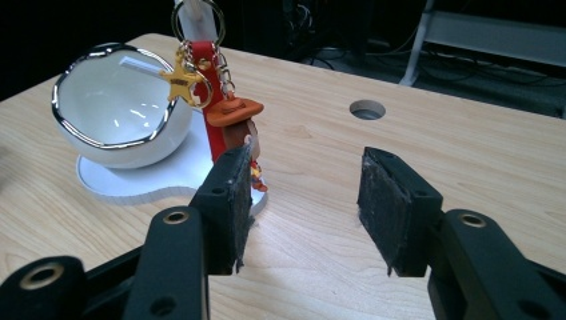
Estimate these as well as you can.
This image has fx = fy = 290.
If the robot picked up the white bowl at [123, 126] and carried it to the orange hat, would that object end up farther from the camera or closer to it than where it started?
closer
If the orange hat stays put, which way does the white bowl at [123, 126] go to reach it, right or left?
right
